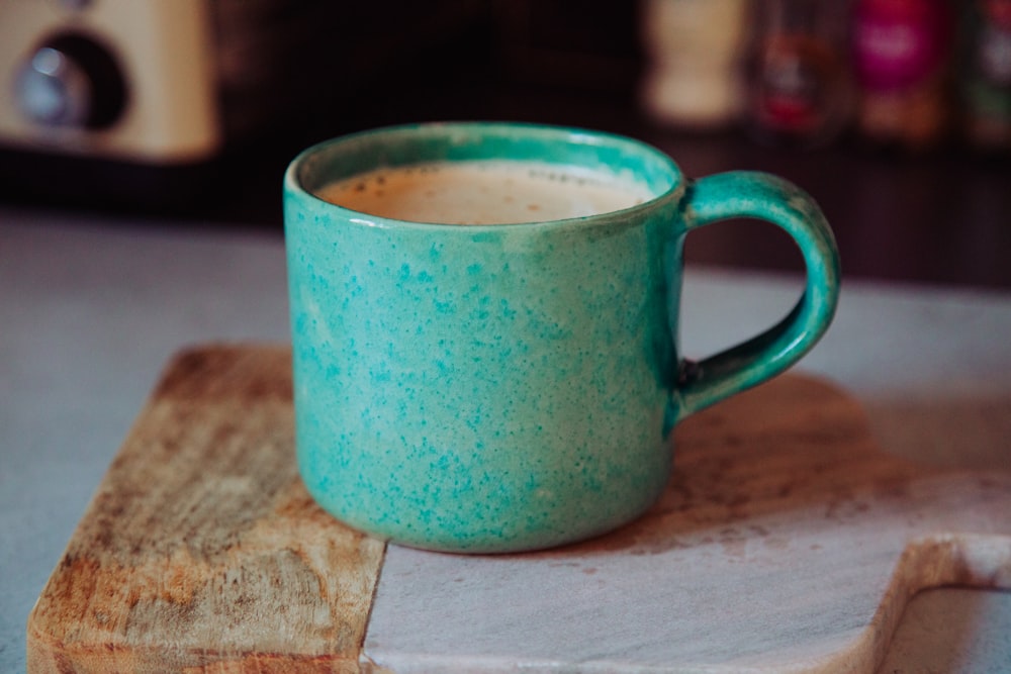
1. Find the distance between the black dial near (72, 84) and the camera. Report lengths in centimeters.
The black dial near (72, 84) sits about 58cm away.
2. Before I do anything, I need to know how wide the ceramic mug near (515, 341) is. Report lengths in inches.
Roughly 4in.
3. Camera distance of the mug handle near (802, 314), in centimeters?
41cm or so.
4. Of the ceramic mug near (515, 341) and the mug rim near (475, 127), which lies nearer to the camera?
The ceramic mug is closest.
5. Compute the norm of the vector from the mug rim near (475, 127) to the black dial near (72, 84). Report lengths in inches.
8in
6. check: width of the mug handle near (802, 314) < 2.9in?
Yes.
